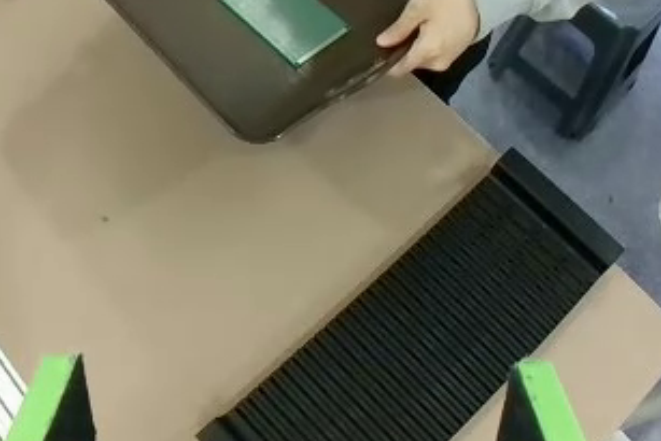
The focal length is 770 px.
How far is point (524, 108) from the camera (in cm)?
196.4
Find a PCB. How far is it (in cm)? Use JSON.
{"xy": [285, 13], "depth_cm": 78.7}
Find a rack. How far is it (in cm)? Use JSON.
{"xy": [403, 347], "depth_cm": 79.1}
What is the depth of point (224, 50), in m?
0.762
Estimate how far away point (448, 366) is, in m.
0.782
